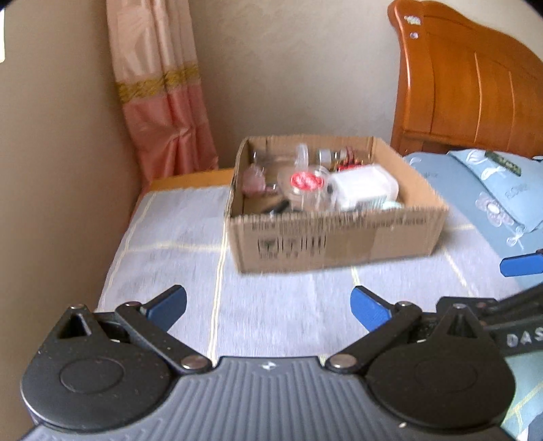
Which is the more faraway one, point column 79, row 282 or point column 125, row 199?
point column 125, row 199
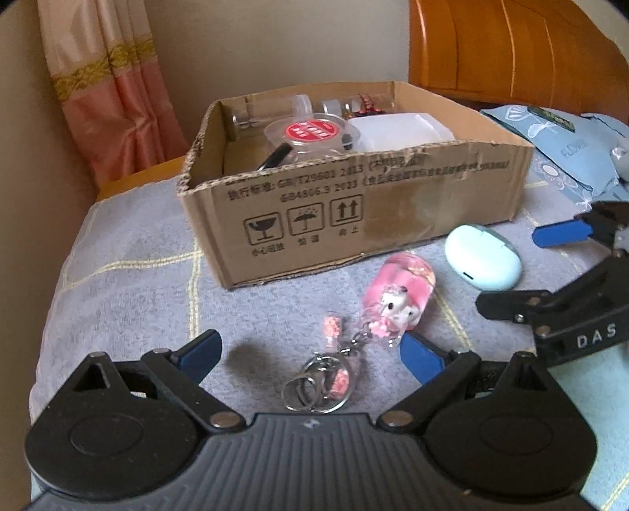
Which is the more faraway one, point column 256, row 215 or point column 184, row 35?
point column 184, row 35
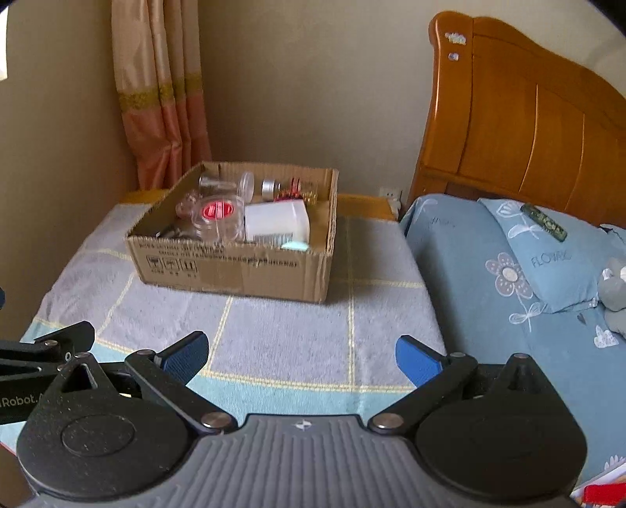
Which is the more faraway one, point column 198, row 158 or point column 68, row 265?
point column 198, row 158
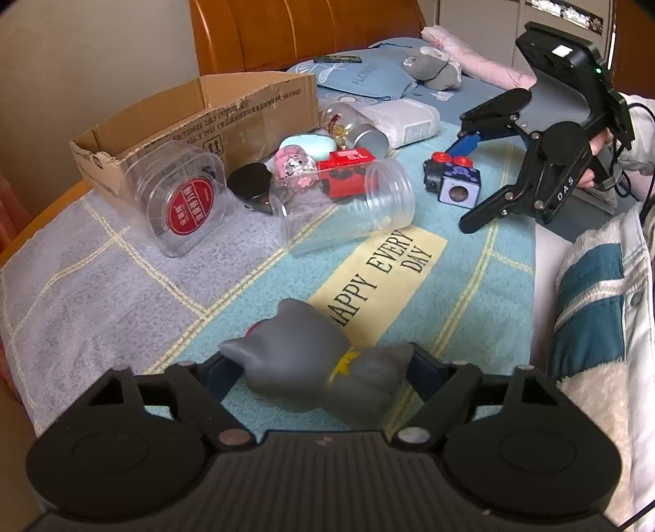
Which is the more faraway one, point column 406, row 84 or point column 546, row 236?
point column 406, row 84
